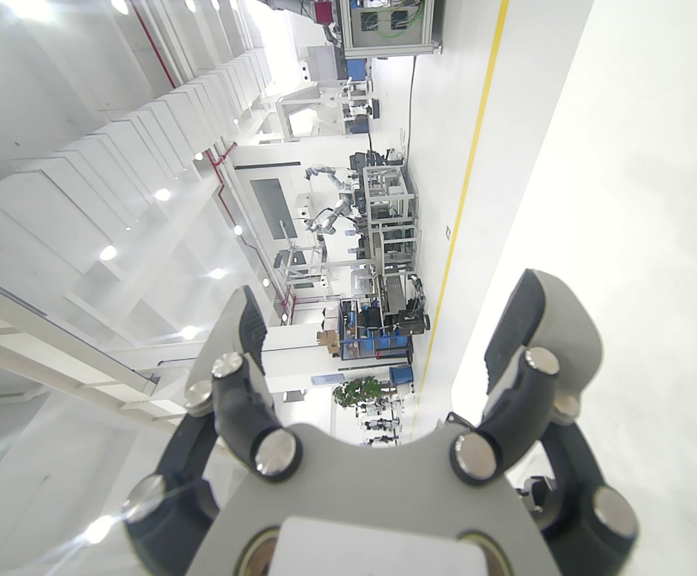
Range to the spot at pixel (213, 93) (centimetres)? 491
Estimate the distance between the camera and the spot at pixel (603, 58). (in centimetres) 19
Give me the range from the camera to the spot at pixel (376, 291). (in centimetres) 478
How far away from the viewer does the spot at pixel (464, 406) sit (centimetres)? 69
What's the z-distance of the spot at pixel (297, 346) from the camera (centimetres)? 641
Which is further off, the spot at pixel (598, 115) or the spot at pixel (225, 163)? spot at pixel (225, 163)
